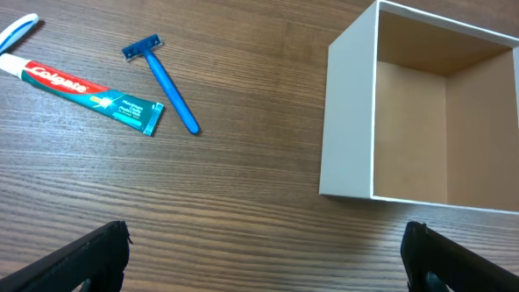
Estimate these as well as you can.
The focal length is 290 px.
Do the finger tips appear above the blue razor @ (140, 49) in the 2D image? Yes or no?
No.
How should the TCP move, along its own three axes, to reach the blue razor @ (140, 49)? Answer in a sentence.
Move the gripper 5.1in to the left, 0.9in up and 9.1in forward.
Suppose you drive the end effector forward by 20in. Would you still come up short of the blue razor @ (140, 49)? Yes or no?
No
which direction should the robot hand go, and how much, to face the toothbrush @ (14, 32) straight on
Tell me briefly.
9.5in to the left and 1.6in up.
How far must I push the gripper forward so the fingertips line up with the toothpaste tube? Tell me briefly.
About 7.6in along the axis.
